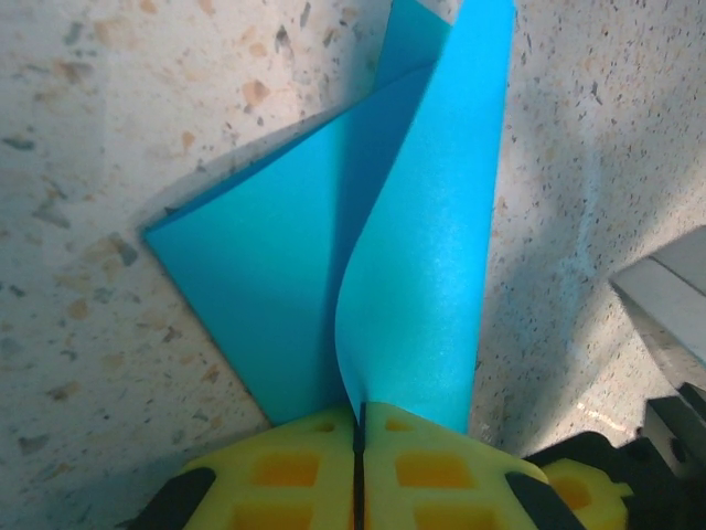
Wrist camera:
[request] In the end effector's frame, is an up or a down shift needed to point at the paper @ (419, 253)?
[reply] Move the gripper up.
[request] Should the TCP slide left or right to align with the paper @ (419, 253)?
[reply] It's right for the paper @ (419, 253).
